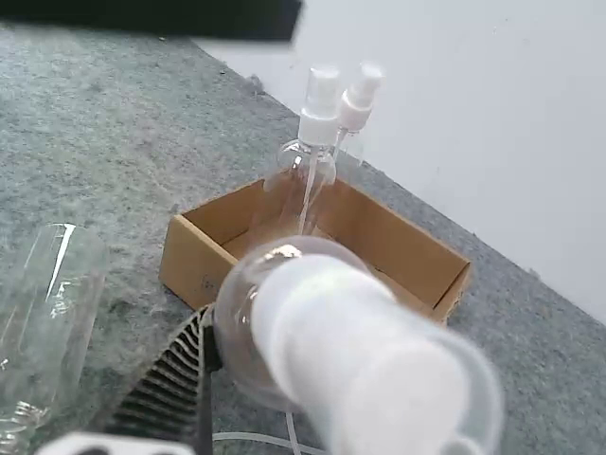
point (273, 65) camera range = 22.0 inches
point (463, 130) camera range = 17.6 inches
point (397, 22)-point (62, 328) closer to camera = Point (62, 328)
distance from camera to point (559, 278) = 17.2 inches
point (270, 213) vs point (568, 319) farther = Point (568, 319)
